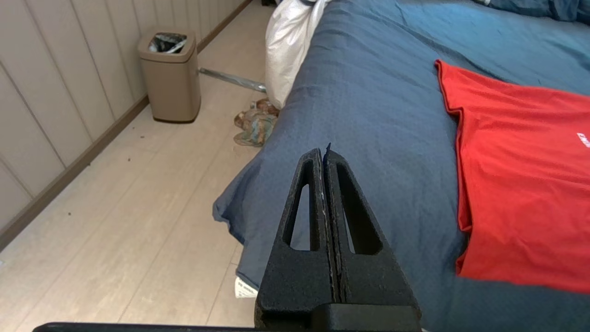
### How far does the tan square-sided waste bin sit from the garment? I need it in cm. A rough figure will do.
98

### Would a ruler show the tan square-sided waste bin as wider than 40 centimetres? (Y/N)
N

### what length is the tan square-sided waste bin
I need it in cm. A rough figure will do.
32

